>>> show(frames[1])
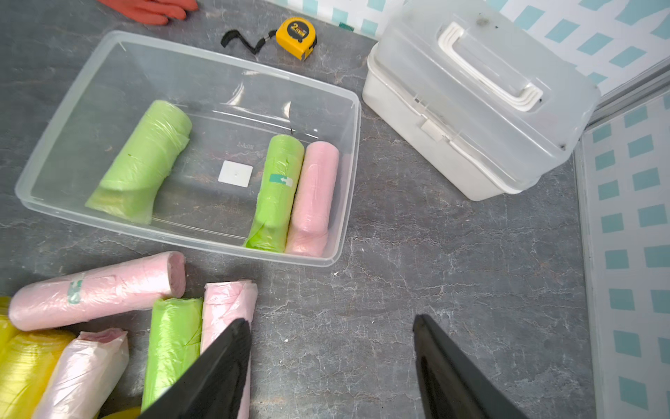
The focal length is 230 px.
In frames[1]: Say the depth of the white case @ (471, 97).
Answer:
approx. 27.4cm
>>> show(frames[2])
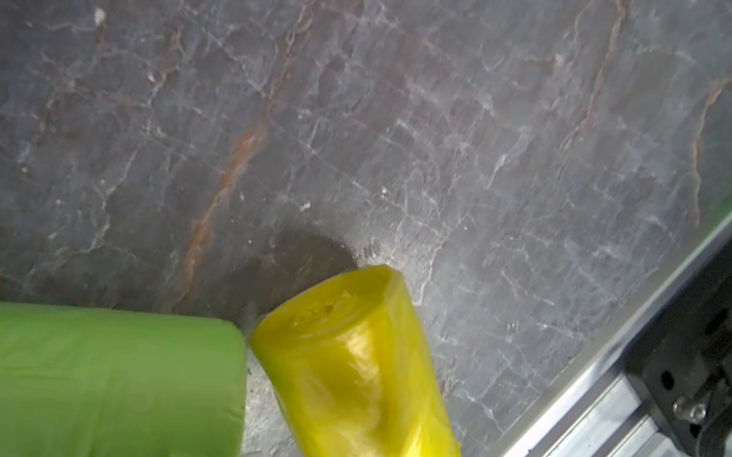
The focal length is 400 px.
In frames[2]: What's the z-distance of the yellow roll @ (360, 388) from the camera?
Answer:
approx. 10.6cm
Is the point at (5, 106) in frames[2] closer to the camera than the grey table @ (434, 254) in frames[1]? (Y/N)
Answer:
Y
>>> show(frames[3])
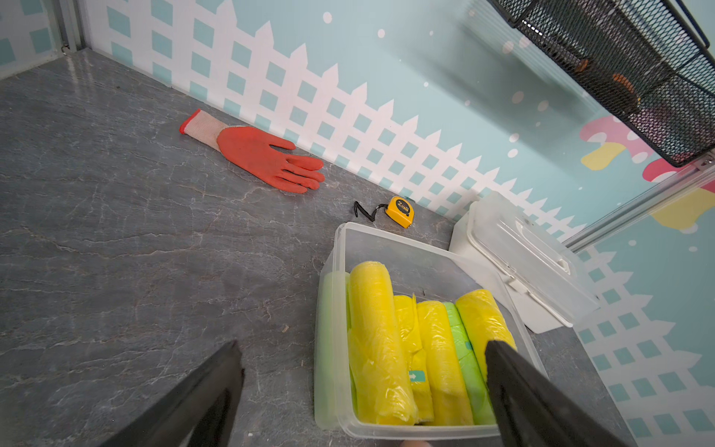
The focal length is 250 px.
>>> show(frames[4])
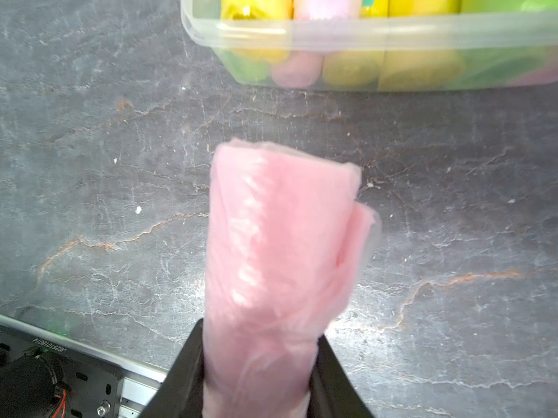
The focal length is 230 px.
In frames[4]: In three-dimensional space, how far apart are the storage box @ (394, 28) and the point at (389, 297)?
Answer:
approx. 19.5cm
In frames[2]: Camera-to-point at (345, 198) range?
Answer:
approx. 15.0cm
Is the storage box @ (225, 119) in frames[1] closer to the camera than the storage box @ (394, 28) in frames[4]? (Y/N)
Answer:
N
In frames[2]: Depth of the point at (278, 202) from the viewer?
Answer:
approx. 14.1cm
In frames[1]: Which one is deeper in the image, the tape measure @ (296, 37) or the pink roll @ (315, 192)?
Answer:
the tape measure
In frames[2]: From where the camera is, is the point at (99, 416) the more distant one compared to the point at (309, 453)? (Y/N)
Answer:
N
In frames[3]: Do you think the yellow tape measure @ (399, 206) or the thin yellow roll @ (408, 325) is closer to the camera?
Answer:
the thin yellow roll
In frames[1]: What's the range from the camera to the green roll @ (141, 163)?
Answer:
approx. 27.0cm
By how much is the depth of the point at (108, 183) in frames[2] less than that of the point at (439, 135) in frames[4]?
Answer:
10.3cm
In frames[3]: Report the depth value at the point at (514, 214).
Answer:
approx. 52.2cm
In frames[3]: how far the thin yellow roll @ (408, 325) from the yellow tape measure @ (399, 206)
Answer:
approx. 24.8cm
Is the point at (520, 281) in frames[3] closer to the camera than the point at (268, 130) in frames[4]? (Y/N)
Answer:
N
